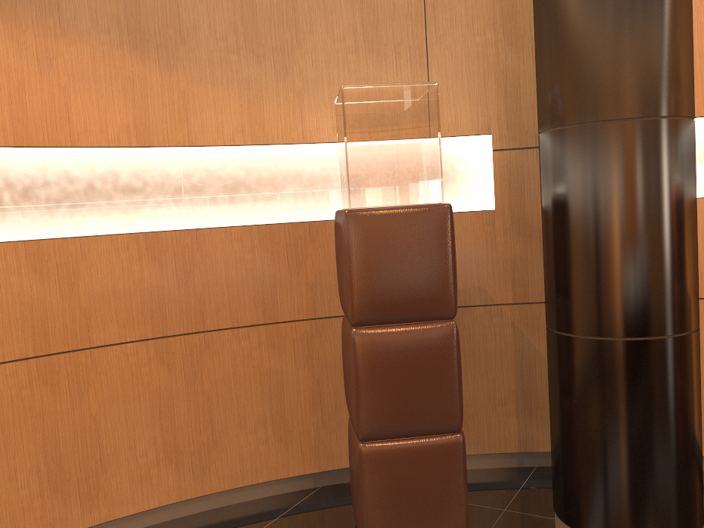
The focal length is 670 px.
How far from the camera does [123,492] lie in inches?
127

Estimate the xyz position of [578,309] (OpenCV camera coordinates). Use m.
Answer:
(0.91, 0.18, 2.67)

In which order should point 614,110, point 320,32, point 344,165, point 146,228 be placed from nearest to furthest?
point 614,110, point 344,165, point 146,228, point 320,32

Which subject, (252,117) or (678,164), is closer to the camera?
(678,164)

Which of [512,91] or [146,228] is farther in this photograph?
[512,91]

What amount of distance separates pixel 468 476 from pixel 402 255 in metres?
1.58

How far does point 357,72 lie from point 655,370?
204 centimetres

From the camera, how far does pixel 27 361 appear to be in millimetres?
2960

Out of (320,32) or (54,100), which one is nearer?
(54,100)

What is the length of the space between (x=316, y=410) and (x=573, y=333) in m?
1.48

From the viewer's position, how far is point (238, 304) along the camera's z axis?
3.43 m

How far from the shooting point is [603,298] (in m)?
2.60

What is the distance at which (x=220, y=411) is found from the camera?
342cm

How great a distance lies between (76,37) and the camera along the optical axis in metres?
3.04

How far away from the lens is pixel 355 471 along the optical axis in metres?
2.86

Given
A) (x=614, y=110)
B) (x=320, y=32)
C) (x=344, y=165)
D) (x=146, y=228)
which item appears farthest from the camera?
(x=320, y=32)

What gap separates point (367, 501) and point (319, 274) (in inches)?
47.6

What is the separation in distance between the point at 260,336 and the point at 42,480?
46.3 inches

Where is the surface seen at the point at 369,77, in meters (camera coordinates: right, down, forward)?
(0.09, -0.98, 3.52)

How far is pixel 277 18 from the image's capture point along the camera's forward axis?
3406mm

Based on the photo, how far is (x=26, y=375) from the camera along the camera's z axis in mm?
2959

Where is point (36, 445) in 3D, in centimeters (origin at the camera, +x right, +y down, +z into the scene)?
(-139, 80, 299)

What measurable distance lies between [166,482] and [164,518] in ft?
0.69
